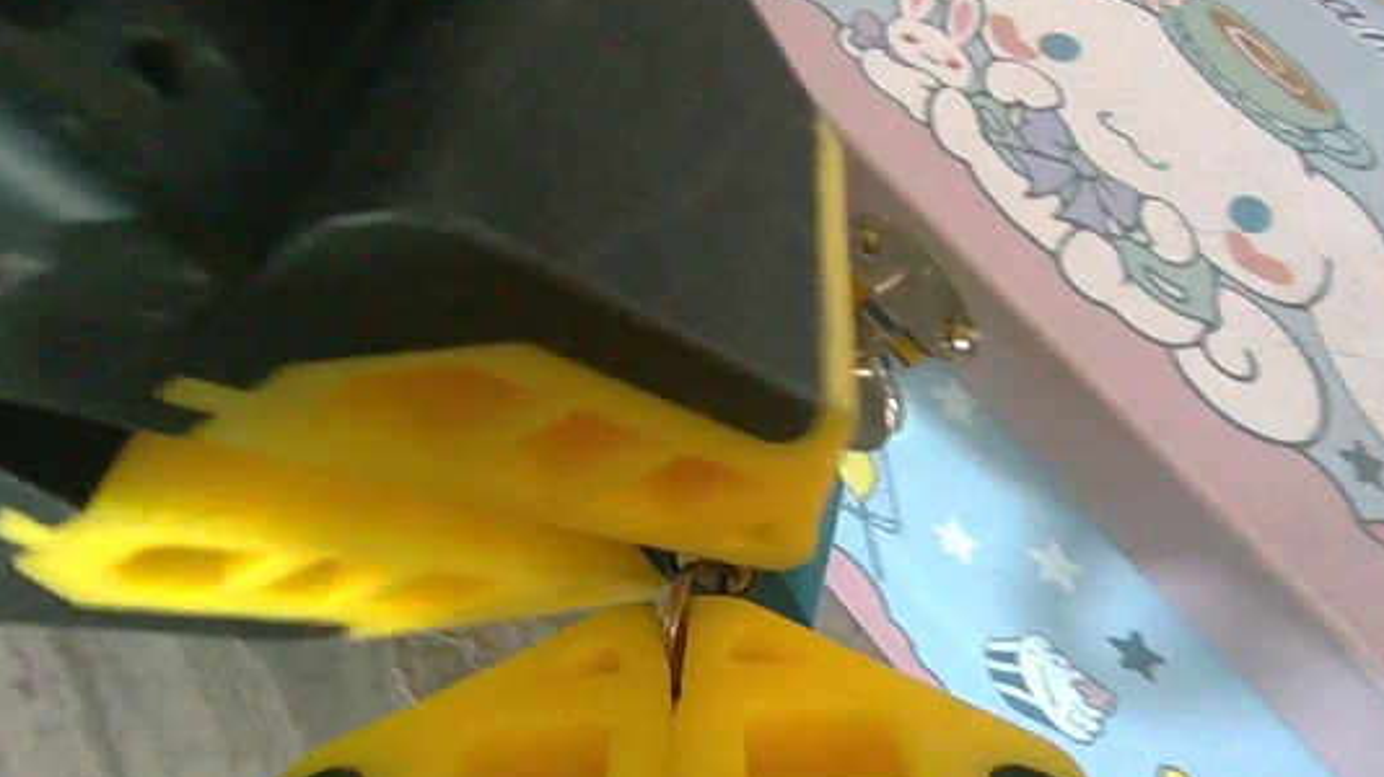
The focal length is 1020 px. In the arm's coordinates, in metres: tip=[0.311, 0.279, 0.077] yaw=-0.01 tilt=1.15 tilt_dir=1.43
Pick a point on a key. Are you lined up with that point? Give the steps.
Key: pixel (685, 599)
Spot straight below the gripper: (675, 658)
Error right in the image ≈ -0.001 m
Error up in the image ≈ 0.003 m
Image right, in the arm's axes = (cos(yaw), sin(yaw)) = (cos(-0.01), sin(-0.01)) = (1.000, -0.010)
Image up, in the arm's axes = (-sin(yaw), cos(yaw)) = (0.010, 1.000)
Move = error right × image right + error up × image up = -0.001 × (1.000, -0.010) + 0.003 × (0.010, 1.000) = (-0.001, 0.003) m
New position = tip + move = (0.311, 0.279) + (-0.001, 0.003) = (0.310, 0.282) m
Distance to move = √((-0.001)² + 0.003²) = 0.003 m
Lined up (within 0.02 m)? 0.003 < 0.02, so yes
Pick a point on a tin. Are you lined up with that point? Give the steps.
Tin: pixel (1076, 172)
Spot straight below the gripper: (675, 658)
Error right in the image ≈ 0.050 m
Error up in the image ≈ 0.060 m
Image right, in the arm's axes = (cos(yaw), sin(yaw)) = (cos(-0.01), sin(-0.01)) = (1.000, -0.010)
Image up, in the arm's axes = (-sin(yaw), cos(yaw)) = (0.010, 1.000)
Move = error right × image right + error up × image up = 0.050 × (1.000, -0.010) + 0.060 × (0.010, 1.000) = (0.051, 0.059) m
New position = tip + move = (0.311, 0.279) + (0.051, 0.059) = (0.362, 0.338) m
Distance to move = √(0.051² + 0.059²) = 0.078 m
Lined up (within 0.02 m)? 0.078 ≥ 0.02, so no
